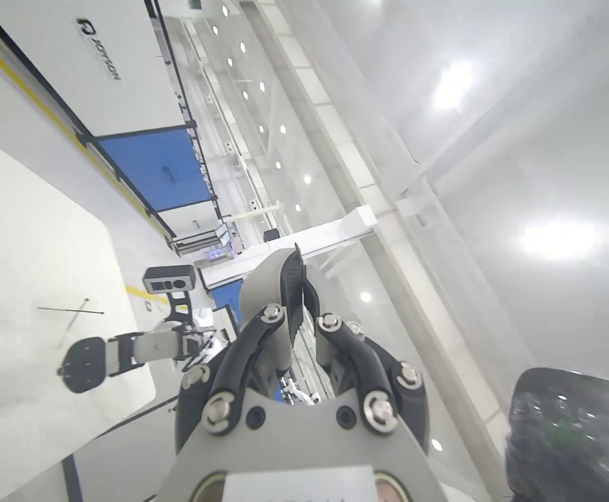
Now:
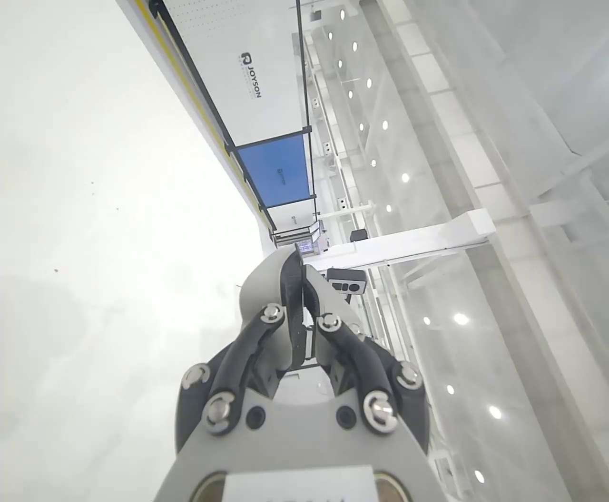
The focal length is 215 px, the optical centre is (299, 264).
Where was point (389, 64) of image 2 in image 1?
[278, 71]
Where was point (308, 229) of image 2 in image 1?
[214, 233]
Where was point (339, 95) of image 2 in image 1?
[234, 94]
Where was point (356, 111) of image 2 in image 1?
[253, 112]
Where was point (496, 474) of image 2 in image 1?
hidden
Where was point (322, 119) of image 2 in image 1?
[219, 117]
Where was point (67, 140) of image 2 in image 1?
out of view
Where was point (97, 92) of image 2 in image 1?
out of view
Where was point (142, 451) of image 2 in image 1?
out of view
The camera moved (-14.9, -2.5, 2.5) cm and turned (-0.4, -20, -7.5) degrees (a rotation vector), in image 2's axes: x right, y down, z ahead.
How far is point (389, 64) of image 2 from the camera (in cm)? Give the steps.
Same point in image 1: (278, 71)
Lens distortion: small
Without the rotation = (278, 71) rotated by (0.4, 20, 7.5) degrees = (382, 63)
Parallax in x = 382 − 389 = -7 px, too small to triangulate
Depth by eye ≈ 406.8 cm
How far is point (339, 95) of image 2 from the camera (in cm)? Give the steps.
Same point in image 1: (234, 94)
Lens distortion: small
Without the rotation = (234, 94) rotated by (0.4, 20, 7.5) degrees = (333, 94)
Parallax in x = 333 − 339 = -6 px, too small to triangulate
Depth by eye ≈ 560.1 cm
